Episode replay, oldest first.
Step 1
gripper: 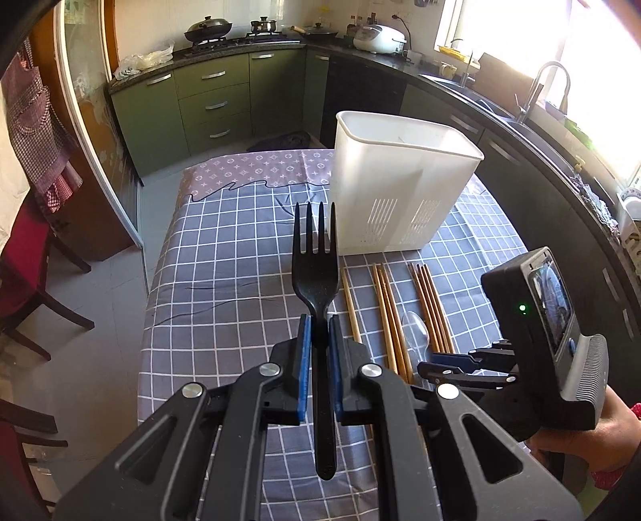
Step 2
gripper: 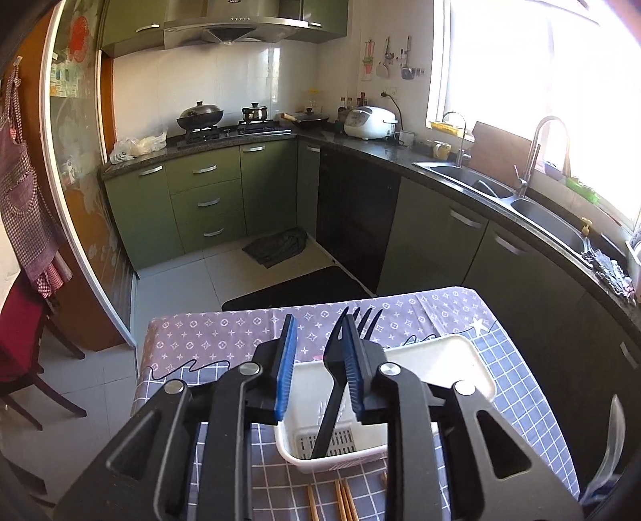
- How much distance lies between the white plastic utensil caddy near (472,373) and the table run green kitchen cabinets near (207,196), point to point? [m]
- ~1.586 m
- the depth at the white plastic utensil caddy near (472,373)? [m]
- ~0.142 m
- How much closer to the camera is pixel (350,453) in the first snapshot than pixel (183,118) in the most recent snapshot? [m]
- 1.008 m
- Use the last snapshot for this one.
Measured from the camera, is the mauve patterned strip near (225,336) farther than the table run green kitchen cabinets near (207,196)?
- no
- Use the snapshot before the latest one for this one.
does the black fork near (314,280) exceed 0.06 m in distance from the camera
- yes
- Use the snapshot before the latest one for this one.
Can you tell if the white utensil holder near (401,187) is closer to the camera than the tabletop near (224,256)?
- yes
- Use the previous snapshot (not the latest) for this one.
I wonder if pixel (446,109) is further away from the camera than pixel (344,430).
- yes
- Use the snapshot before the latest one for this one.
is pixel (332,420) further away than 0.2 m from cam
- no
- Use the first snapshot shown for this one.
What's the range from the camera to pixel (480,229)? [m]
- ~0.363 m
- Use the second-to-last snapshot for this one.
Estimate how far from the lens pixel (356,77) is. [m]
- ~1.020 m
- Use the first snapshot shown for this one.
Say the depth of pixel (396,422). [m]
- ~0.055 m
